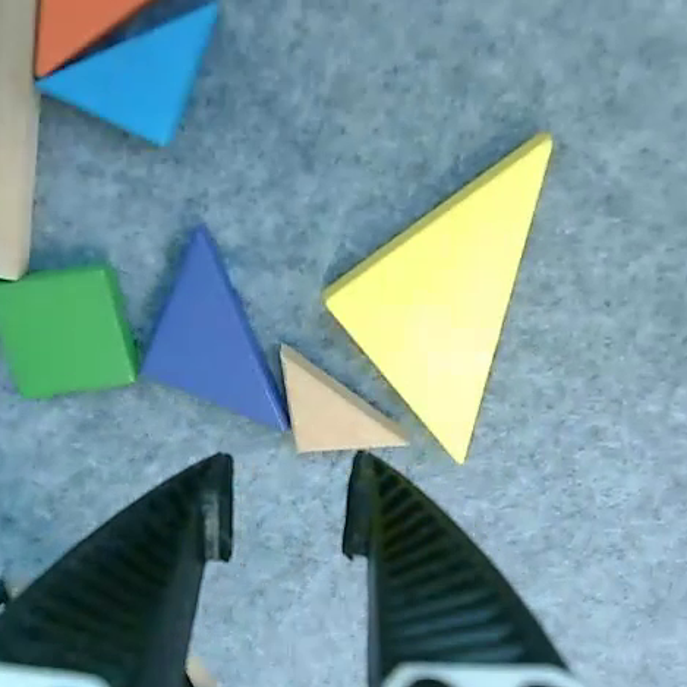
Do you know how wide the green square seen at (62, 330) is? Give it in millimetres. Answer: That'd be about 37 mm.
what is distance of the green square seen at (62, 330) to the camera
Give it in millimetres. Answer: It's roughly 186 mm from the lens.
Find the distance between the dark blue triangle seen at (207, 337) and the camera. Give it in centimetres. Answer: Its depth is about 18.5 cm.
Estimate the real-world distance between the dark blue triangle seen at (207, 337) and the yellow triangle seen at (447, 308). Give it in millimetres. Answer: About 66 mm, straight-line.
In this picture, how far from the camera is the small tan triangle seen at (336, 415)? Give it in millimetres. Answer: About 193 mm from the camera.
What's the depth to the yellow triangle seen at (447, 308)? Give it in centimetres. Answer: Roughly 17.8 cm.
